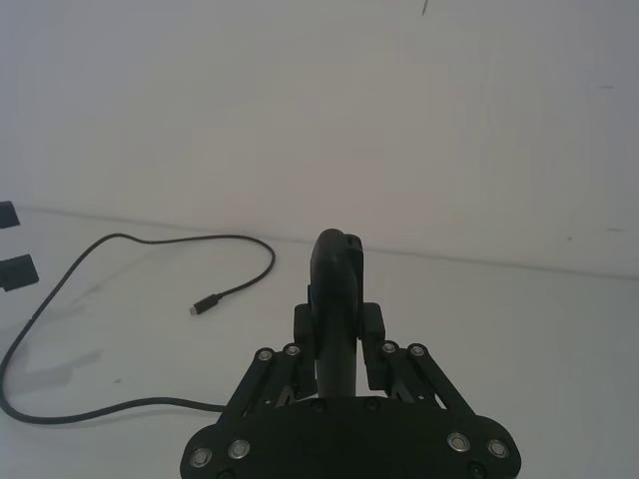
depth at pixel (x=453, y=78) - 0.558 m.
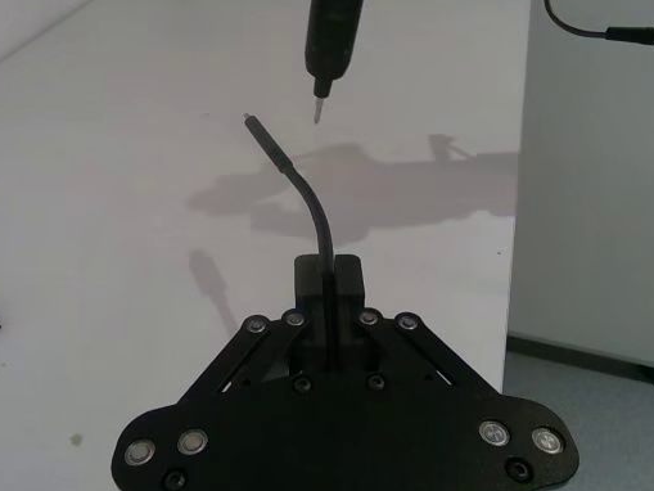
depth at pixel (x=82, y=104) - 0.460 m.
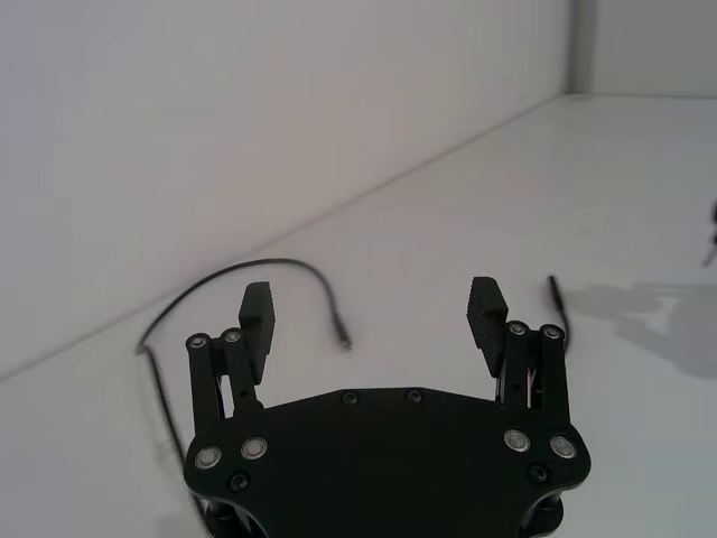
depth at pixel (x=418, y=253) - 0.485 m.
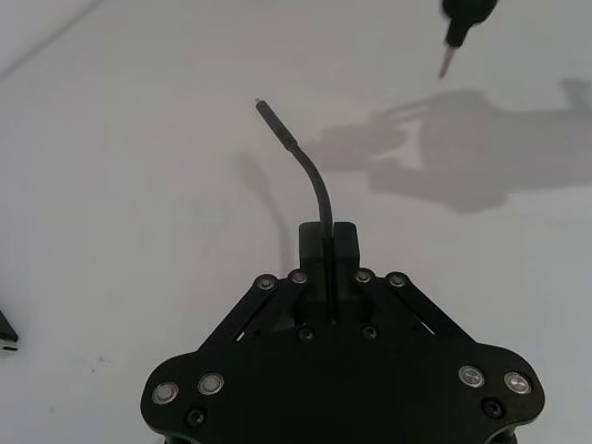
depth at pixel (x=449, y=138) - 0.260 m.
